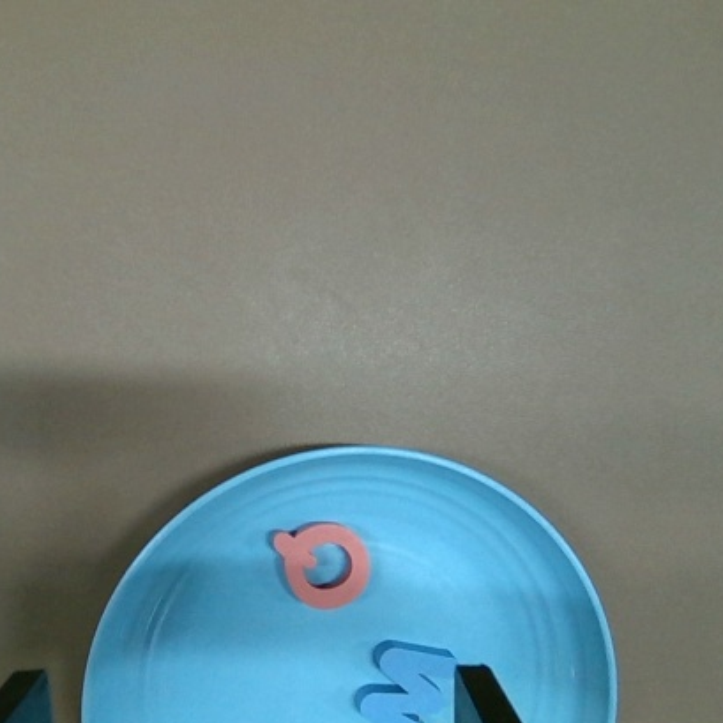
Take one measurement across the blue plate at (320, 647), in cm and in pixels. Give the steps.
Actual span ≈ 19.0 cm
Opposite edges: (92, 647), (610, 647)
Span in pixels = 610 − 92 = 518 px
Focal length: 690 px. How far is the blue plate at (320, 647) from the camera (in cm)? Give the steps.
Distance from the camera = focal length × actual span / span in pixels = 690 × 19.0 / 518 = 25.3 cm
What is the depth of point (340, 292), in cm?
26.2
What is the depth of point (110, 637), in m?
0.24
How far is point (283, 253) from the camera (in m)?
0.26
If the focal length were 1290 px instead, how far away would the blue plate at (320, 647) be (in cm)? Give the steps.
Distance from the camera = focal length × actual span / span in pixels = 1290 × 19.0 / 518 = 47.3 cm
